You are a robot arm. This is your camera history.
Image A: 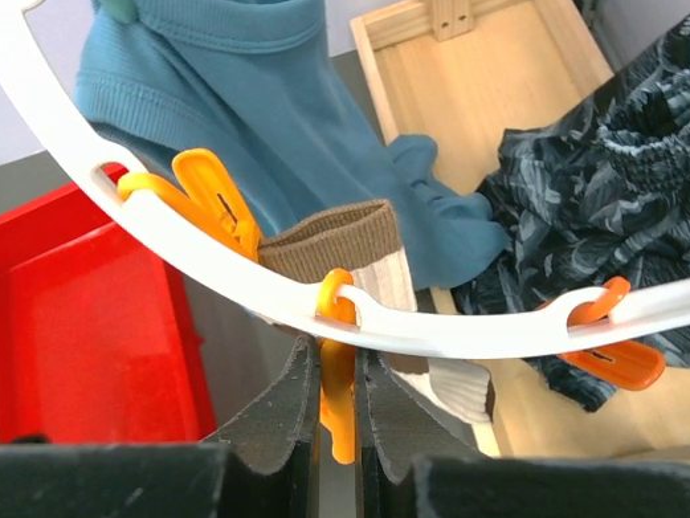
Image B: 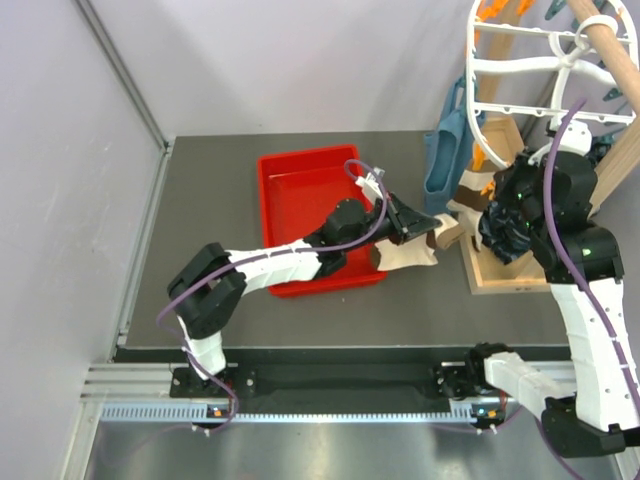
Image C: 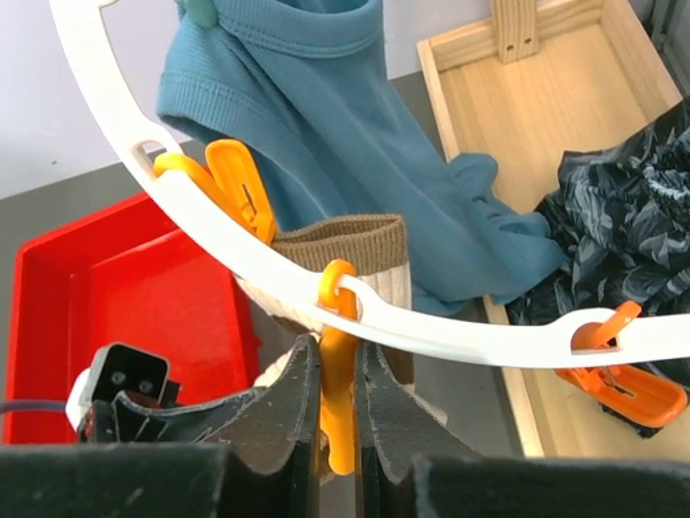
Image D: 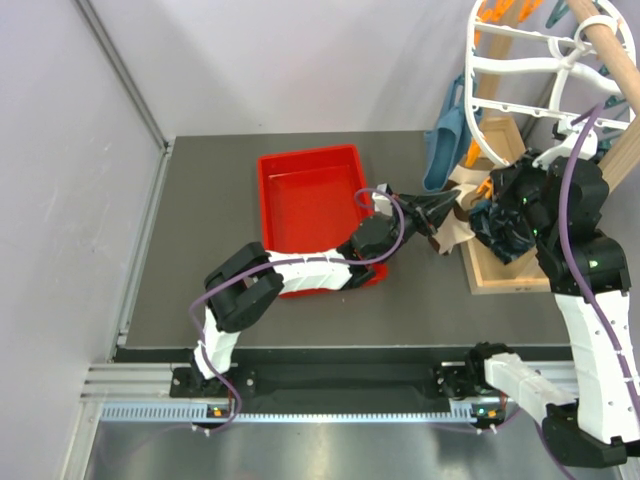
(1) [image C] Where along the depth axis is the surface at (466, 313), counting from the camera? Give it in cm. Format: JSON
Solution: {"value_cm": 50.4}
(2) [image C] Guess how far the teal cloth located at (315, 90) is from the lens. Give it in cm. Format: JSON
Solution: {"value_cm": 24.1}
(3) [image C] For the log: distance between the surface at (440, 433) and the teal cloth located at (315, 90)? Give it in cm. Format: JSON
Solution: {"value_cm": 19.4}
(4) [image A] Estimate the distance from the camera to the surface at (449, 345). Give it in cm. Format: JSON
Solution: {"value_cm": 11.9}
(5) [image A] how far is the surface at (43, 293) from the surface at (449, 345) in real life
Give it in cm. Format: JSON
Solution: {"value_cm": 66.0}
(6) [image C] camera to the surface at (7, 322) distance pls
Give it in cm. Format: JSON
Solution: {"value_cm": 73.5}
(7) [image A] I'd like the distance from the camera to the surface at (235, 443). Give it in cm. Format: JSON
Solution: {"value_cm": 7.7}
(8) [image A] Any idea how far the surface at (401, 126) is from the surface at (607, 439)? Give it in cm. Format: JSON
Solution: {"value_cm": 39.5}
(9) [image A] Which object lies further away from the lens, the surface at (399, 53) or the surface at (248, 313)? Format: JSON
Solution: {"value": "surface at (399, 53)"}
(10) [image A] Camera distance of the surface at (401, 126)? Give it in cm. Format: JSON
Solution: {"value_cm": 61.8}
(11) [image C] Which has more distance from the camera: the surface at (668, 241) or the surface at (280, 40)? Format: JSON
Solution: {"value": "surface at (668, 241)"}
